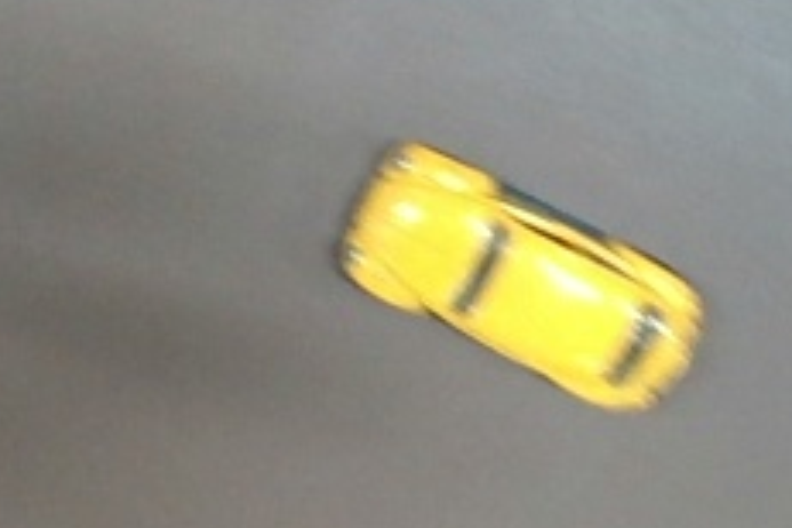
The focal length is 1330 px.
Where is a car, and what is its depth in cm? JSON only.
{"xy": [447, 241], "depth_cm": 37.8}
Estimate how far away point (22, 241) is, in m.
0.41
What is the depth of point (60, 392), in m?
0.42
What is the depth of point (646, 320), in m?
0.38
